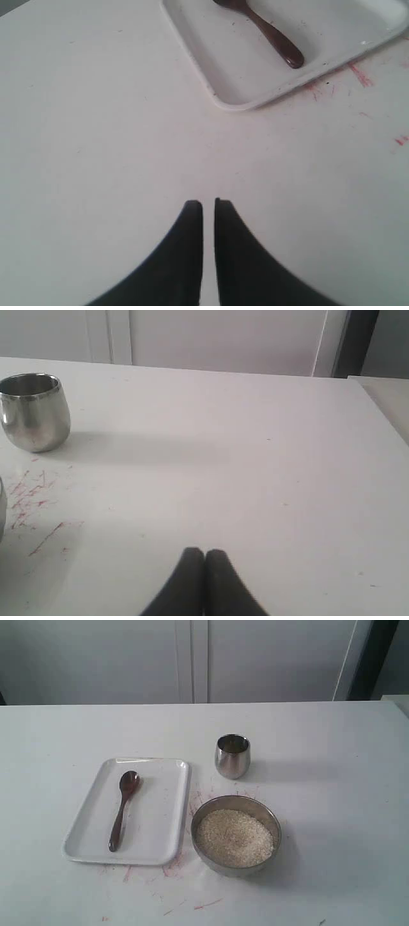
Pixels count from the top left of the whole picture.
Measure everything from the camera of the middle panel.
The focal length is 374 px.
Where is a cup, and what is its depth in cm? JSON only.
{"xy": [33, 411], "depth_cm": 41.7}
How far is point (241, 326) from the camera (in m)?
1.077
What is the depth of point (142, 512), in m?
0.371
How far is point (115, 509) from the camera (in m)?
0.372
